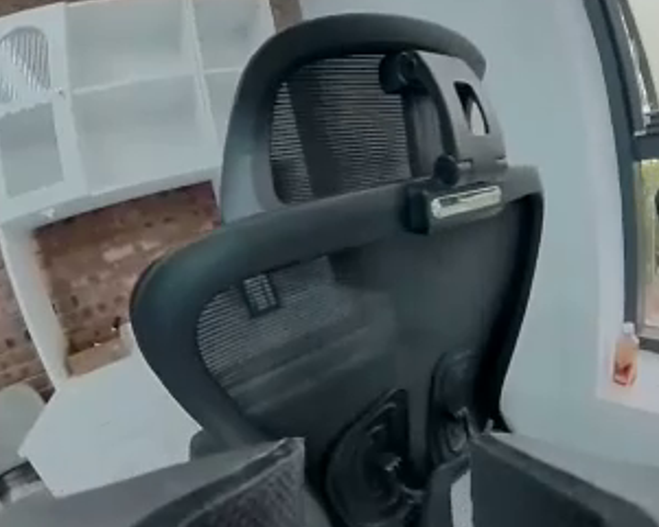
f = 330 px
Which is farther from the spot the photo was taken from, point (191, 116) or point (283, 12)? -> point (283, 12)
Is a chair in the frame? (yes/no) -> Yes
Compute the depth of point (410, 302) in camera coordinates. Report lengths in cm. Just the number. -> 35
